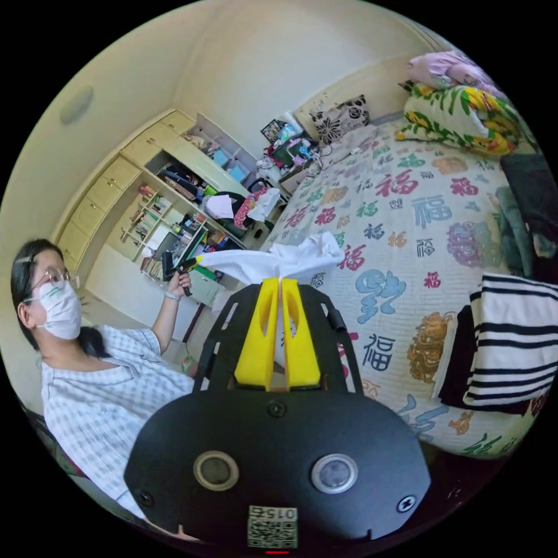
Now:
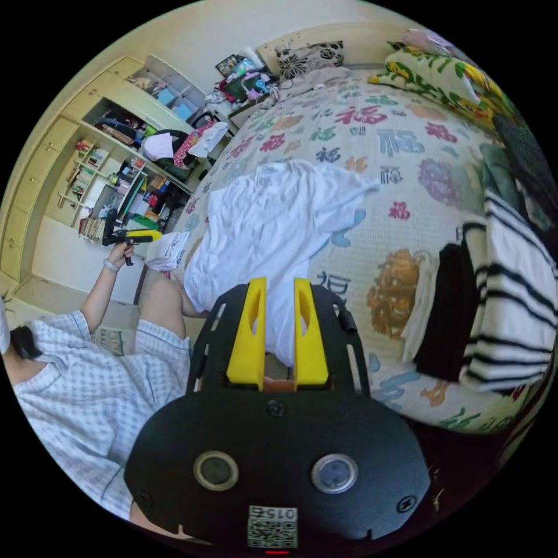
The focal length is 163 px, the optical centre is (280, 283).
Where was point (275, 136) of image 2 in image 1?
[326, 210]
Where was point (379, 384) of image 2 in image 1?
[415, 418]
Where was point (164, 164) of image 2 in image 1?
[224, 222]
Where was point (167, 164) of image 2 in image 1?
[227, 222]
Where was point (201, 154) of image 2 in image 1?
[259, 218]
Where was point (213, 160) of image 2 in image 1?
[269, 224]
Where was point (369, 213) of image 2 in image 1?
[409, 285]
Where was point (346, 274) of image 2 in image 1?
[392, 336]
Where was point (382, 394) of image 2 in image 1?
[416, 427]
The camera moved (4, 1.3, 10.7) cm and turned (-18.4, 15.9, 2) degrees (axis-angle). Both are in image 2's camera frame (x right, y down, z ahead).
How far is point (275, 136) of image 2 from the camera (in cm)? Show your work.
In image 1: (326, 210)
Lens distortion: too large to triangulate
Depth: about 50.3 cm
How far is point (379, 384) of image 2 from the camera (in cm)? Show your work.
In image 1: (415, 418)
Lens distortion: too large to triangulate
Depth: about 19.3 cm
